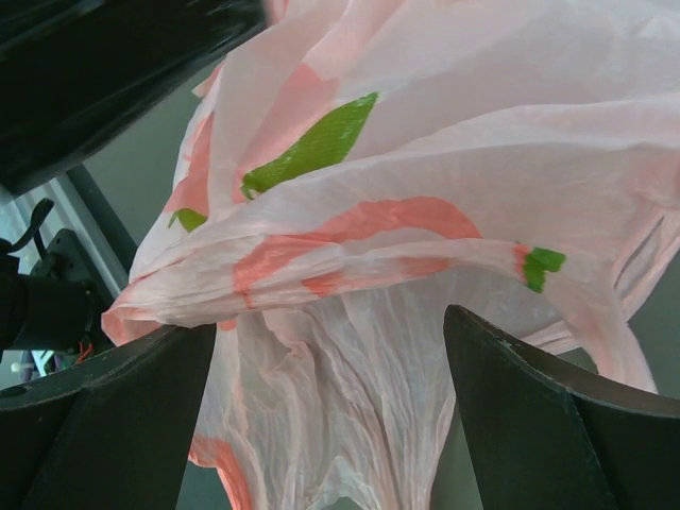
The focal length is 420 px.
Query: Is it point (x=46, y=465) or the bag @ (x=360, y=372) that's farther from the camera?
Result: bag @ (x=360, y=372)
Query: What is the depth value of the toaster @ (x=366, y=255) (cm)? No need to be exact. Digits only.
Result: toaster not visible
